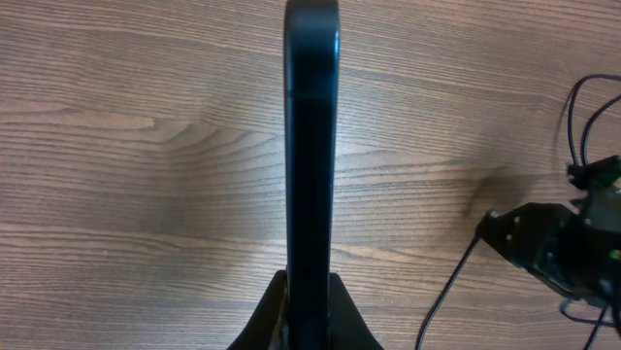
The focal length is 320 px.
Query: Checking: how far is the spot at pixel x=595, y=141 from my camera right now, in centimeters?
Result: Maybe 44.5 cm.
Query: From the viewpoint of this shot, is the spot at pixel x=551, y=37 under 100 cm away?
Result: yep
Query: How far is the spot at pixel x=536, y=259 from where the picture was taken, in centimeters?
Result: I'd say 29.3 cm.
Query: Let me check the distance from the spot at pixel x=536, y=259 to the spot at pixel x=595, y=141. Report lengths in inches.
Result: About 10.9 in, straight-line.
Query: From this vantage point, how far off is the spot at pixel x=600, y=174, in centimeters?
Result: About 30.9 cm.
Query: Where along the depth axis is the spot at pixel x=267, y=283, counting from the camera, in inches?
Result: About 14.2 in.
